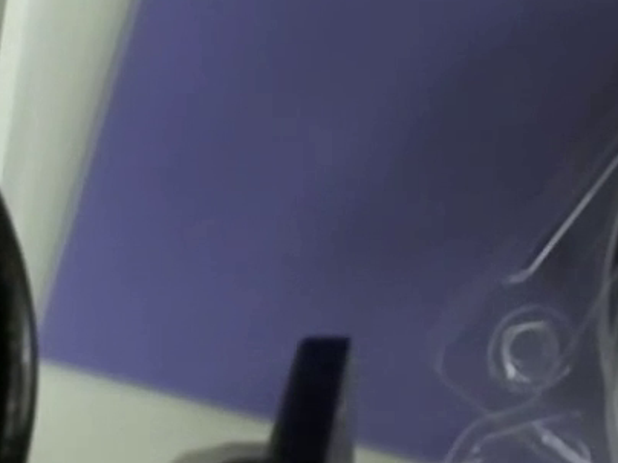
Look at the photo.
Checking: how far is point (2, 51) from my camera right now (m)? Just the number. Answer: 0.18
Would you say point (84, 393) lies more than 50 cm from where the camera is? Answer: No.
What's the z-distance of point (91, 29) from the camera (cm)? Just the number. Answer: 22
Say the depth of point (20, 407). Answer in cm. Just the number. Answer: 14
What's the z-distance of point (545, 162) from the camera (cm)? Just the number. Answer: 23
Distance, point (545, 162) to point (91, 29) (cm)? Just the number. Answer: 10
